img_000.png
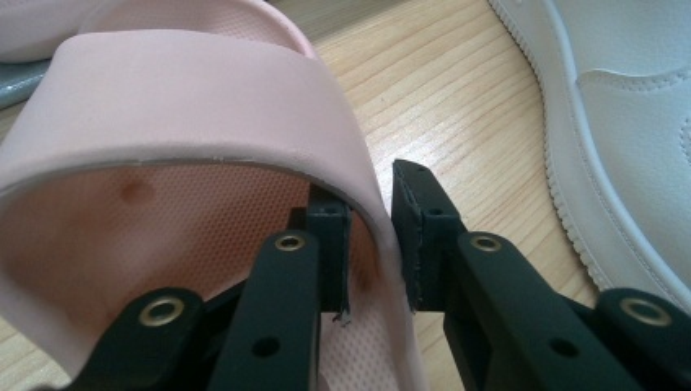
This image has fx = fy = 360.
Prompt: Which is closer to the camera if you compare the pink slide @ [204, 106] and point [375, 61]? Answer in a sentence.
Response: Of the two, the pink slide @ [204, 106] and point [375, 61], the one nearest the camera is the pink slide @ [204, 106].

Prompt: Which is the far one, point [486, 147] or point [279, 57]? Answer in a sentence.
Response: In this photo, of point [486, 147] and point [279, 57], the more distant one is point [486, 147].

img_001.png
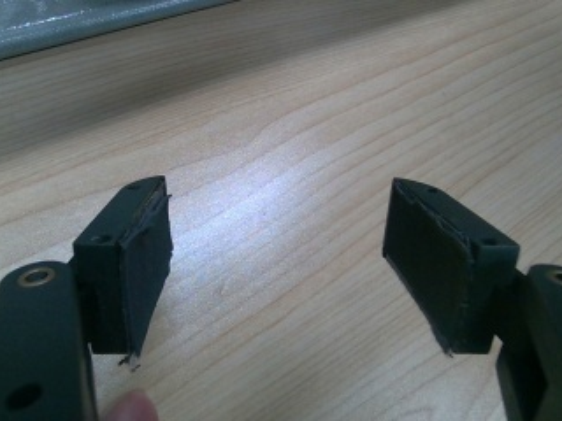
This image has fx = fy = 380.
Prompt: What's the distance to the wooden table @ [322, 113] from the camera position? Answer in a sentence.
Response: The camera sees the wooden table @ [322, 113] at a depth of 7.2 inches.

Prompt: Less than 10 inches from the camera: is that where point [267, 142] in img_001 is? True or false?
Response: True.

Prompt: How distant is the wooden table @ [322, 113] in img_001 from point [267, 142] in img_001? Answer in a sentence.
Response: A straight line from point [267, 142] in img_001 to the wooden table @ [322, 113] in img_001 would be 1.3 inches long.

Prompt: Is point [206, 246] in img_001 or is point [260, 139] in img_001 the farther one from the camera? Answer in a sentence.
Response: When point [206, 246] in img_001 and point [260, 139] in img_001 are compared by camera distance, the farther is point [260, 139] in img_001.

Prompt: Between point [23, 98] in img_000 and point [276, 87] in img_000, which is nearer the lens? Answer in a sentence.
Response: Measured from the camera, the closer of point [276, 87] in img_000 and point [23, 98] in img_000 is point [276, 87] in img_000.

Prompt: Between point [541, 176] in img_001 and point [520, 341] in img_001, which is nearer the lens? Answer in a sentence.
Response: Between point [541, 176] in img_001 and point [520, 341] in img_001, the nearer to the camera turns out to be point [520, 341] in img_001.

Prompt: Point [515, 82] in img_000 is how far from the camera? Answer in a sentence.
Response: The camera's distance to point [515, 82] in img_000 comes out to 7.6 inches.

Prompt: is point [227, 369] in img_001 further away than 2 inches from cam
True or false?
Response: True.

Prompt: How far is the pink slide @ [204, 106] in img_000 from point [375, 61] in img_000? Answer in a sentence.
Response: The 3D distance between the pink slide @ [204, 106] in img_000 and point [375, 61] in img_000 comes to 5.3 inches.

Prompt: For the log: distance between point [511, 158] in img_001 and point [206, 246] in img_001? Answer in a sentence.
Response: The 3D distance between point [511, 158] in img_001 and point [206, 246] in img_001 comes to 6.6 inches.

